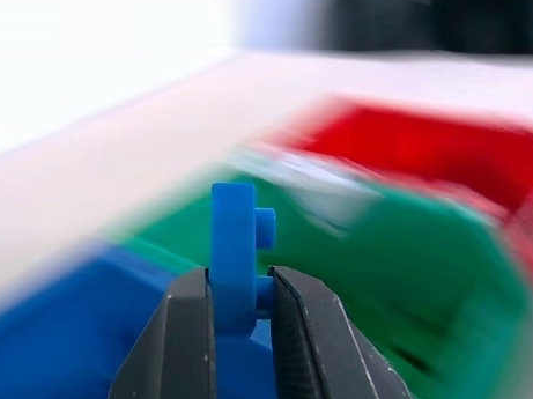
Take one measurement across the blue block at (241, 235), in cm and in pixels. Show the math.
Real size ~ 3.3 cm
Edges: (240, 335), (243, 182)
Size in the image = sqrt((243 - 240)**2 + (335 - 182)**2) = 153 px
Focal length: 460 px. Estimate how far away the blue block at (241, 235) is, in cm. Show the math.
Distance = focal length * real size / size in the image = 460 * 3.3 / 153 = 9.9 cm
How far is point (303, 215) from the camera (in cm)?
26.1
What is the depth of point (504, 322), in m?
0.20
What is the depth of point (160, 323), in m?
0.07
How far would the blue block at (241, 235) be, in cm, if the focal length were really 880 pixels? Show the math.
Distance = focal length * real size / size in the image = 880 * 3.3 / 153 = 19.0 cm
